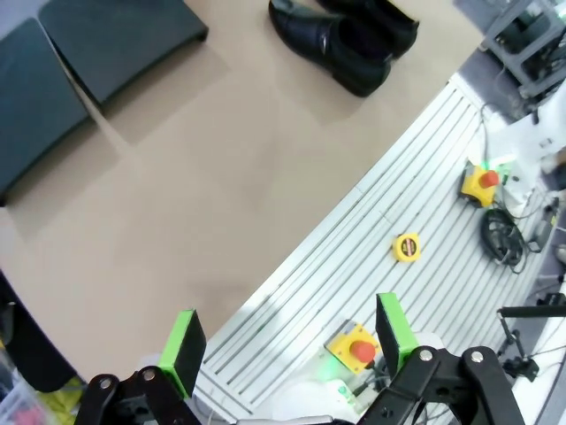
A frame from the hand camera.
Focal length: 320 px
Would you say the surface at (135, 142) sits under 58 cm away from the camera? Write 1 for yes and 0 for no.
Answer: 1
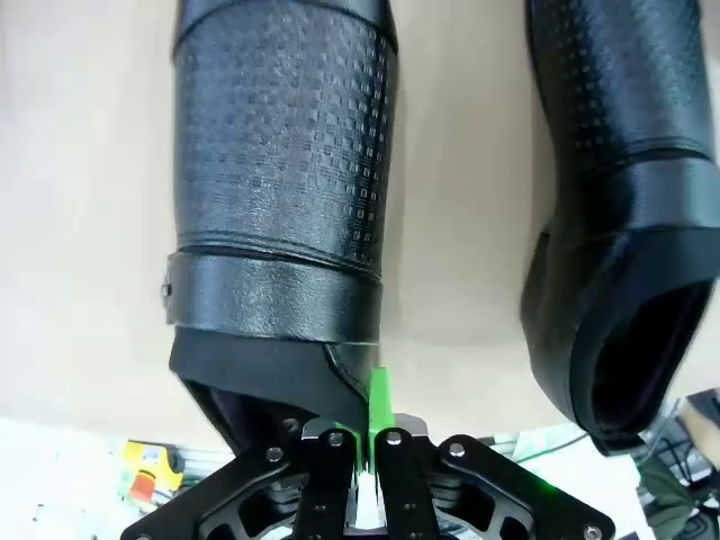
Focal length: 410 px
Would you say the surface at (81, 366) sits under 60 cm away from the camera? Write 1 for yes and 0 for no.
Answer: 1
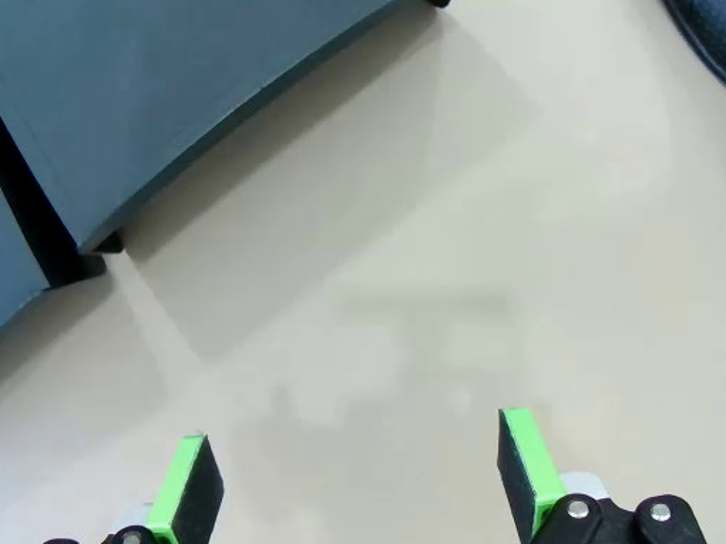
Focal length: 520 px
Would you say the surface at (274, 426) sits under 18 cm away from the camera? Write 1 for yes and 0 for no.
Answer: 0
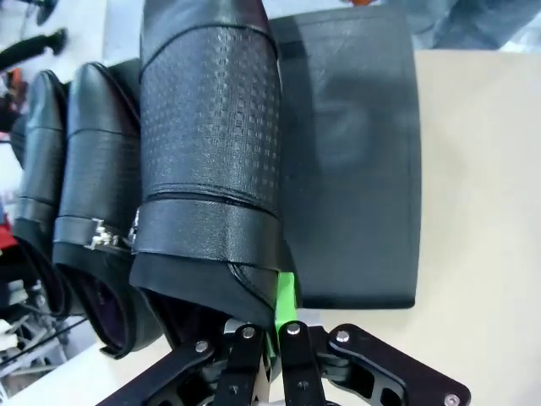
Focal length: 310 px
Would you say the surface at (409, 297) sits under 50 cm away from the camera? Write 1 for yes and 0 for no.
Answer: 1
